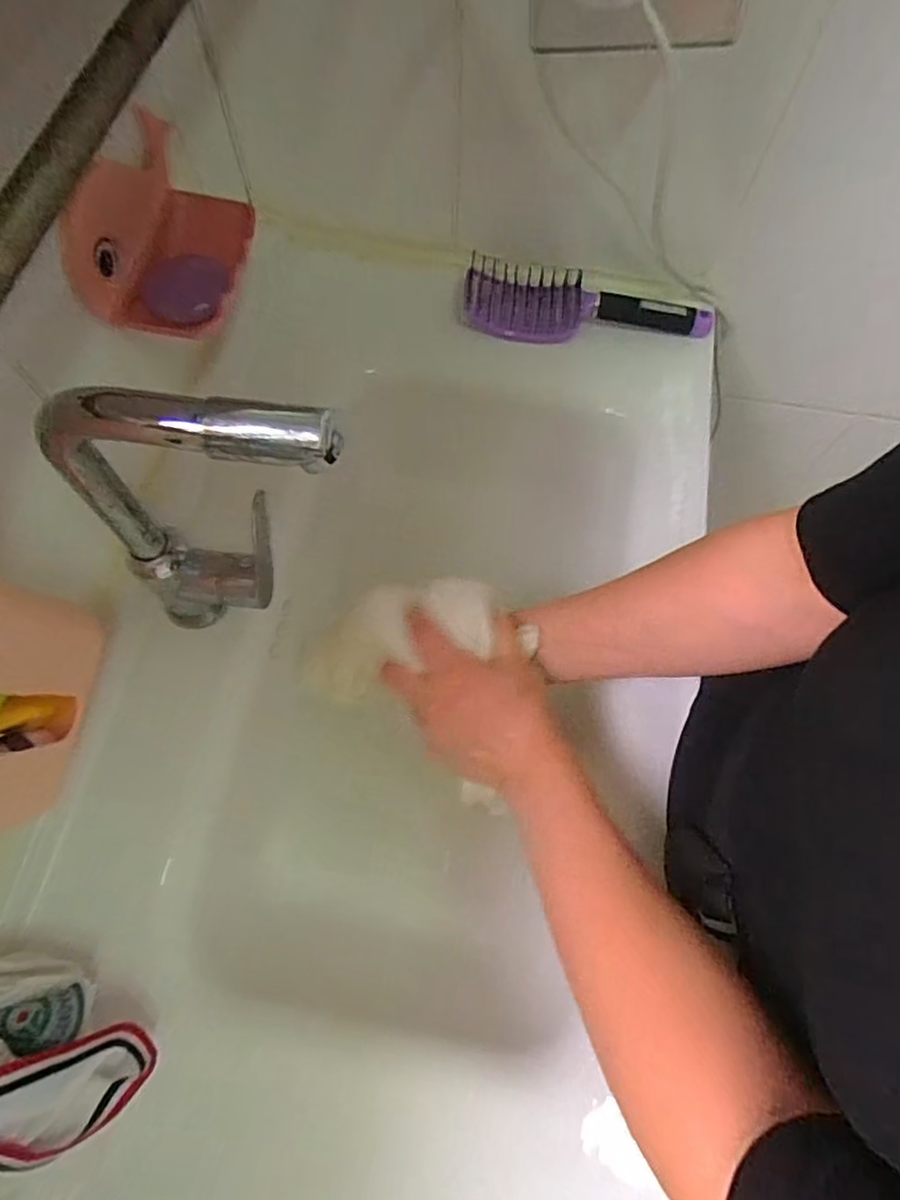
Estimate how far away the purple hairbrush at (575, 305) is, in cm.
61.3
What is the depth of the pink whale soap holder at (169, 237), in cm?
43.8
